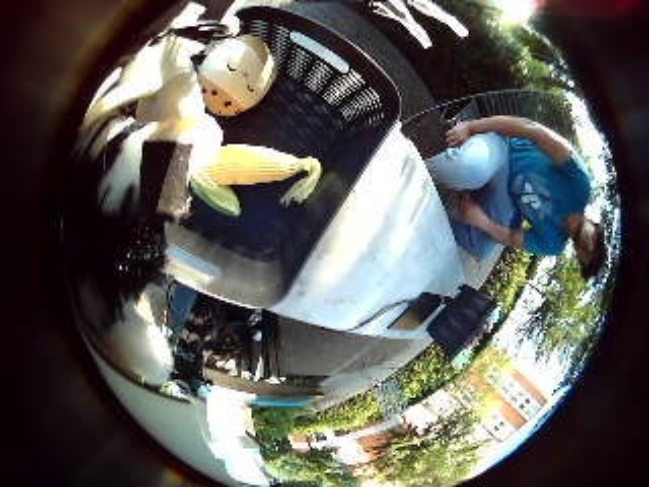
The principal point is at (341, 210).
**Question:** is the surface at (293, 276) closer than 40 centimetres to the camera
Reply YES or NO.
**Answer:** YES

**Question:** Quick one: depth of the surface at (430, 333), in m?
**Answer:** It's 0.796 metres away.

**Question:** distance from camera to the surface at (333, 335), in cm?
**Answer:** Roughly 128.8 centimetres from the viewpoint.

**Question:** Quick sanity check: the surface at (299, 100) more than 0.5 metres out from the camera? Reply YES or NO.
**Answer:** NO

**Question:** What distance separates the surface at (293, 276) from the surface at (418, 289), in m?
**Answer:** 0.611 metres or so.

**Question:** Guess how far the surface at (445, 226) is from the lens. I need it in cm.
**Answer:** The camera is 52.0 centimetres from the surface at (445, 226).

